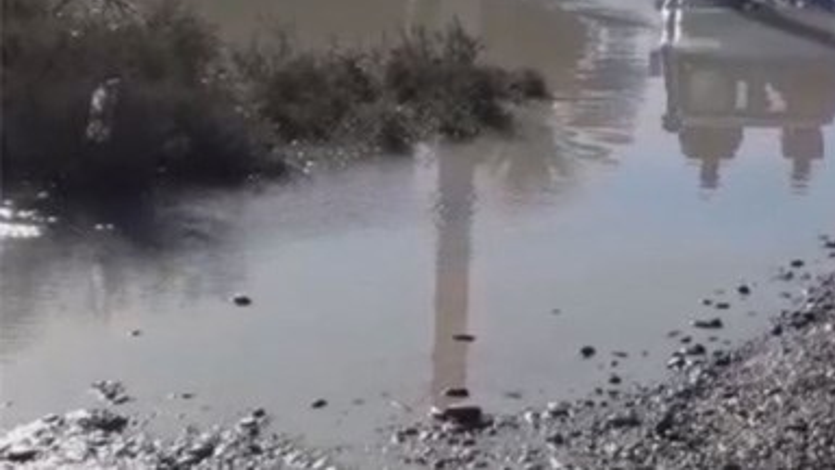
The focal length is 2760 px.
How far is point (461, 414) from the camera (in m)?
9.188
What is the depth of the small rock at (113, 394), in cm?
946.9
